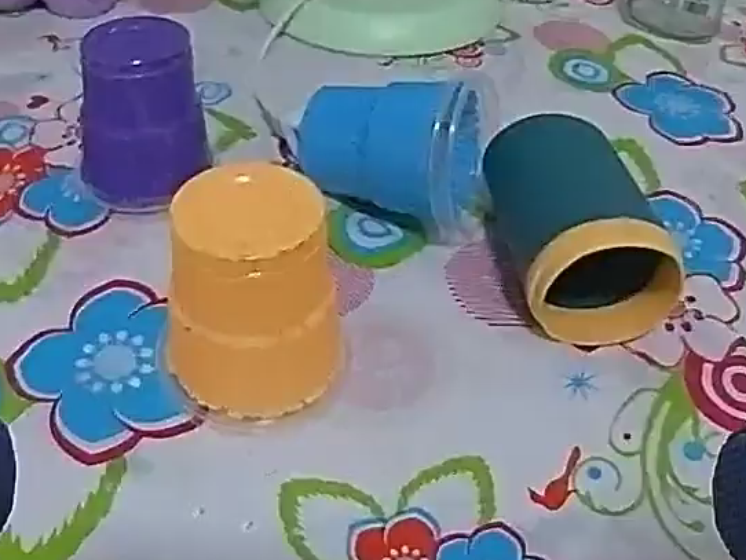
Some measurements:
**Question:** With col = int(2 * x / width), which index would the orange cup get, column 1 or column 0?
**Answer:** column 0

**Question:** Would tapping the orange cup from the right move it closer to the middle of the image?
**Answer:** no

